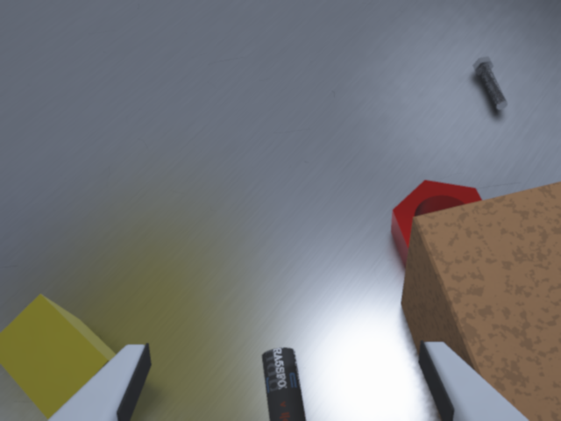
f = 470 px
[request] Looking at this photo, is the spot at pixel x=287, y=332 farther from the camera than the box at x=493, y=292? Return a boolean.
[reply] True
[request] whether the battery at x=283, y=385 is farther from the viewer than the bolt at x=490, y=81
Return a boolean.
[reply] False
[request] Tell me the distance from the viewpoint to the block at x=51, y=353. I need it in m. Just the number.
[reply] 0.189
[request] Is the spot at pixel x=41, y=401 in excess of 0.13 m from the lens? Return a boolean.
[reply] True
[request] Between the spot at pixel x=130, y=318 and the spot at pixel x=259, y=61, what's closest to the camera?
[reply] spot at pixel x=130, y=318
[request] Looking at this photo, what's the depth of the spot at pixel x=79, y=73? I need it in m. Just the number.
[reply] 0.335
